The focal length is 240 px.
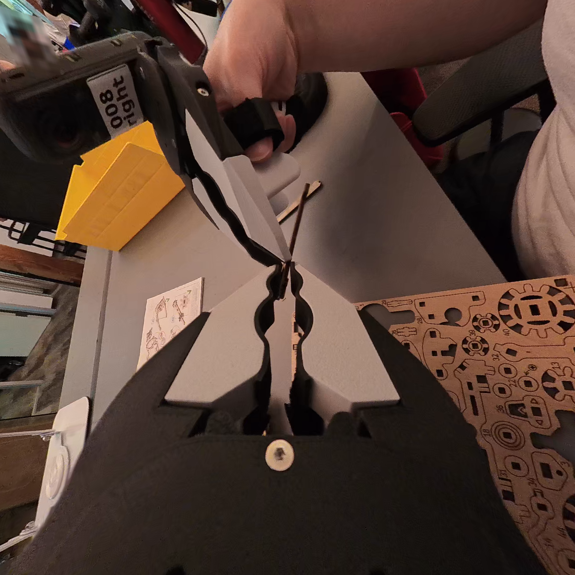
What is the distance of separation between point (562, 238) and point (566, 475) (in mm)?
133

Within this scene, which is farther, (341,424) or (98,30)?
(98,30)

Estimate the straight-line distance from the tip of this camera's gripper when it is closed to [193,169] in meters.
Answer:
0.103

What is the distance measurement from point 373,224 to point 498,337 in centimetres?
11.6

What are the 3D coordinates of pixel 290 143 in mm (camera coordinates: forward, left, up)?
(193, -2, 115)

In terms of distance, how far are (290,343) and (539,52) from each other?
410 millimetres

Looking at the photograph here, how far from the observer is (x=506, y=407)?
0.426 feet

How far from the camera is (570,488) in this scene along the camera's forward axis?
0.111m

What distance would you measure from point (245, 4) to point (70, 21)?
2660mm

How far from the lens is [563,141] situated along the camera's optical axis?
14.7 cm

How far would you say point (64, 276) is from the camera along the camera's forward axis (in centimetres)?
249.2

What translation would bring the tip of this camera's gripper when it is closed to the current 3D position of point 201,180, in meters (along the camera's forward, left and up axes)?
(0.015, 0.059, 0.060)

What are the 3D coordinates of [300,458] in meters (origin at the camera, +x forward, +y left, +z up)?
(0.050, -0.003, -0.035)

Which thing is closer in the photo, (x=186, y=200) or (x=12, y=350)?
(x=186, y=200)

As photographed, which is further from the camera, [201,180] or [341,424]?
[201,180]

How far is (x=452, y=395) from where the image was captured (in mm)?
144

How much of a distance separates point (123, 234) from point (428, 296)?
550 mm

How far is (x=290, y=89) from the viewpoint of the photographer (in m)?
0.195

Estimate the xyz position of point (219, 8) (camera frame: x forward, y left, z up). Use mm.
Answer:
(639, 179, 739)

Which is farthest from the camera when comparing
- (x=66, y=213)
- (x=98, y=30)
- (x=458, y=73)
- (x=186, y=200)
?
(x=98, y=30)

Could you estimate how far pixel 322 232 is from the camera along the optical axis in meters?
0.232

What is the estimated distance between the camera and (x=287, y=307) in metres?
0.233

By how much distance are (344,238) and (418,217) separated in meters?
0.059

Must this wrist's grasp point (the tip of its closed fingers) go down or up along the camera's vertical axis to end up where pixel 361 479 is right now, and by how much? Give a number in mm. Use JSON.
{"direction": "down", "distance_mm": 51}

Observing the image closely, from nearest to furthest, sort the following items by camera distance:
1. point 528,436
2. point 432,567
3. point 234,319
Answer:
point 432,567 → point 234,319 → point 528,436

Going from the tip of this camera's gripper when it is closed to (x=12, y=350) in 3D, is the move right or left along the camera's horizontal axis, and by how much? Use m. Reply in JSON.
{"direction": "left", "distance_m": 3.959}

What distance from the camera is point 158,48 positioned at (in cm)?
13.3
